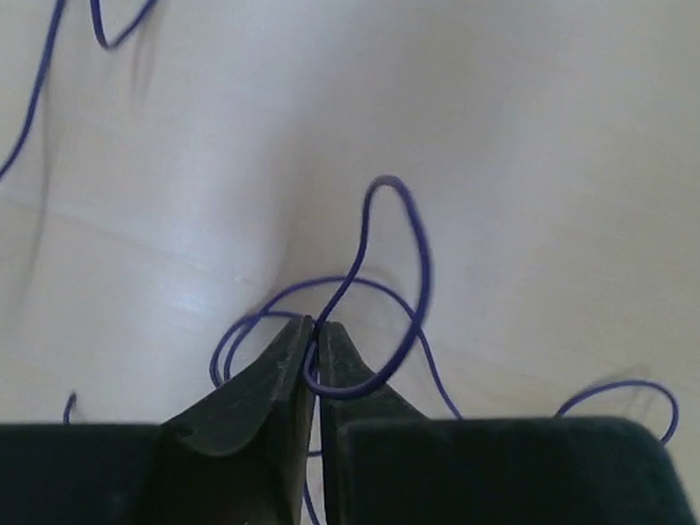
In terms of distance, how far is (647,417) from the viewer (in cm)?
19.7

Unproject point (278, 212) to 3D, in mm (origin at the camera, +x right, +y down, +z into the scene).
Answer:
(-22, -16, 167)

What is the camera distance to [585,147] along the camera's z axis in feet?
0.553

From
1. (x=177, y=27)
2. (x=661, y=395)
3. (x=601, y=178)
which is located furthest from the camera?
(x=661, y=395)

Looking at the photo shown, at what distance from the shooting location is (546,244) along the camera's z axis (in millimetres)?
176

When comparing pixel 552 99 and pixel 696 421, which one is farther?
pixel 696 421

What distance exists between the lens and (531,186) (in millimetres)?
171

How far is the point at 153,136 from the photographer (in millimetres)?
158

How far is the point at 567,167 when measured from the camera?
0.558ft

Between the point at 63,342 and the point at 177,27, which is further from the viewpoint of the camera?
the point at 63,342

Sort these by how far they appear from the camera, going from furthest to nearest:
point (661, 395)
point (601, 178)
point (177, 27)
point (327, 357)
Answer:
point (661, 395), point (601, 178), point (177, 27), point (327, 357)

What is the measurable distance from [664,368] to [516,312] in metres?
0.061

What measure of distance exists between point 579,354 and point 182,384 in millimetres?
139

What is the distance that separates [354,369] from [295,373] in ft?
0.038

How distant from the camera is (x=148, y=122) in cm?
15.7

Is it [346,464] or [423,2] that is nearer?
[346,464]

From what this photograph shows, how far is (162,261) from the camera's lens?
0.552 ft

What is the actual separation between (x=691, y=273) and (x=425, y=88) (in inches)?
4.39

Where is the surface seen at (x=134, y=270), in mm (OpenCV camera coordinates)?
(-69, 3, 168)

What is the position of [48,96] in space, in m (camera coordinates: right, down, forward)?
(-0.089, -0.049, 0.153)

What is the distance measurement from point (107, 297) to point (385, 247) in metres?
0.092

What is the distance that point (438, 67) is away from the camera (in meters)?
0.159
